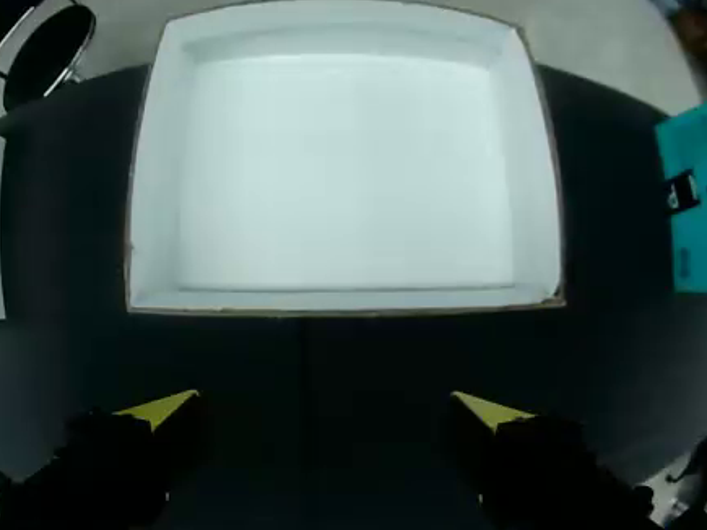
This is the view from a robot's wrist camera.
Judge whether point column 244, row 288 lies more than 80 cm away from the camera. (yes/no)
no
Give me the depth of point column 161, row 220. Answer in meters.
about 0.293 m
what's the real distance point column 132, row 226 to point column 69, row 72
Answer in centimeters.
about 78.3 cm
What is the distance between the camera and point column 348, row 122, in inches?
about 13.9 in
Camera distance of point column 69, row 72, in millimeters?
about 547 mm
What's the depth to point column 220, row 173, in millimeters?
about 343 mm
